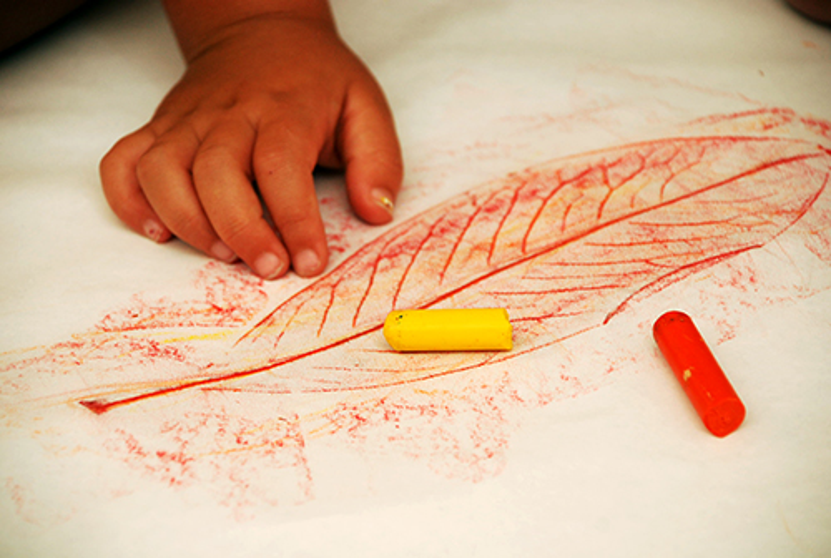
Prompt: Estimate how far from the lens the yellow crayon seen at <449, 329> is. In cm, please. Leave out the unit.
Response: 23.0

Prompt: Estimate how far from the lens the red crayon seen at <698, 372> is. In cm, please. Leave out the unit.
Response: 21.6

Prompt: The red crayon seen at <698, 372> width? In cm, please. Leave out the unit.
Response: 1.0

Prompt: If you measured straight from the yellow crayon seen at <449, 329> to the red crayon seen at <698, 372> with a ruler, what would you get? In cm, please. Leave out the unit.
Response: 6.2

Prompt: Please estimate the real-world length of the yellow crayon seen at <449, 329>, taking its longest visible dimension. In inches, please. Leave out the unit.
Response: 1.3

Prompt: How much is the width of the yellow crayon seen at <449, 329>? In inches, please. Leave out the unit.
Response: 0.4

